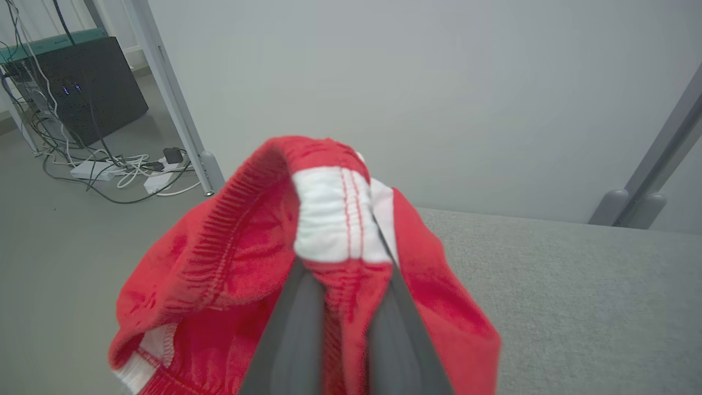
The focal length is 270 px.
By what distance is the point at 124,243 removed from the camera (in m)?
0.856

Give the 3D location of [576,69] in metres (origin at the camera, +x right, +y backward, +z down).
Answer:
(0.365, -0.419, -0.196)

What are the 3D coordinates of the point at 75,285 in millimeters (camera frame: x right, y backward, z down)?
(-795, -744, 276)

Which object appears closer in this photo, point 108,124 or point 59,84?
point 59,84

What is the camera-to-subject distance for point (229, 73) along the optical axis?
1.925 feet

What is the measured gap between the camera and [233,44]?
0.544 m

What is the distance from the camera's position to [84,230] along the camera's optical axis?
0.918 metres

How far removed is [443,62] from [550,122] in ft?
0.729

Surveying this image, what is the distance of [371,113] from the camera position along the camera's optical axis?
55.9 cm

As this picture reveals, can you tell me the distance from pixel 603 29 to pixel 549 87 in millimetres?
102

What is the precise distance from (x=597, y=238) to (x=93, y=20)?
7.684 ft

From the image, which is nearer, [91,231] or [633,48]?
[633,48]

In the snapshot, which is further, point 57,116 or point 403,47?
point 57,116

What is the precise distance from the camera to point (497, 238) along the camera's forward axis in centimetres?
28.9

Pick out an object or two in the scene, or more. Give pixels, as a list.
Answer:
- garment (219,286)

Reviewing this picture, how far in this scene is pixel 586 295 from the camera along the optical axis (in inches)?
8.70

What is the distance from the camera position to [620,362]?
0.577ft

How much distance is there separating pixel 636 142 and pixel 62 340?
131.6 cm
